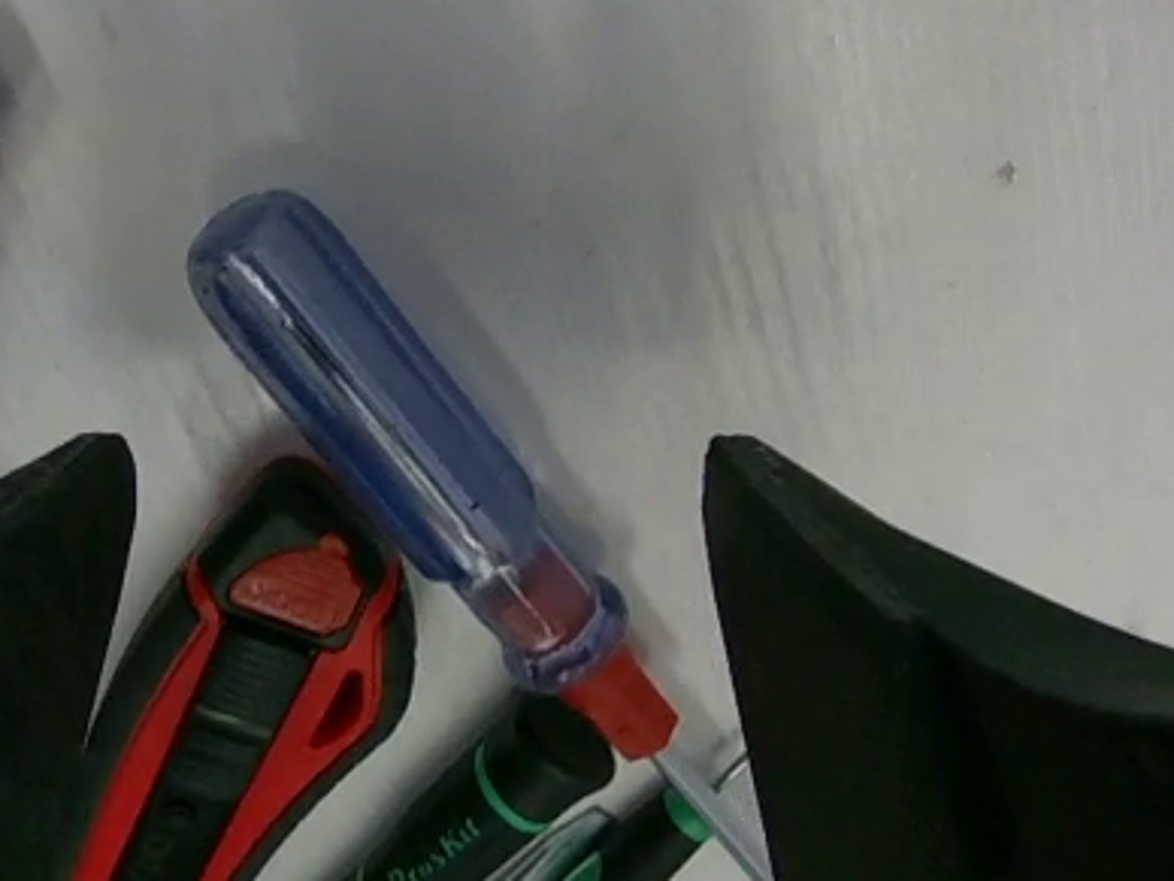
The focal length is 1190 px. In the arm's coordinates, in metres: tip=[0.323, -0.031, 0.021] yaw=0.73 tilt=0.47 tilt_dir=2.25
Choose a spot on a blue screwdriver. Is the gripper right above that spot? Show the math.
Blue screwdriver: at (285, 289)
Spot straight below the gripper: (412, 424)
Gap right in the image ≈ -0.015 m
Gap up in the image ≈ 0.020 m
Image right, in the arm's axes = (cos(yaw), sin(yaw)) = (cos(0.73), sin(0.73)) = (0.745, 0.667)
Image up, in the arm's axes = (-sin(yaw), cos(yaw)) = (-0.667, 0.745)
Move = gap right * image right + gap up * image up = -0.015 * (0.745, 0.667) + 0.020 * (-0.667, 0.745) = (-0.025, 0.005) m
Goal = tip + move = (0.323, -0.031) + (-0.025, 0.005) = (0.298, -0.026) m
Distance to move = sqrt((-0.025)^2 + 0.005^2) = 0.025 m
Lined up (within 0.02 m)? 0.025 >= 0.02, so no
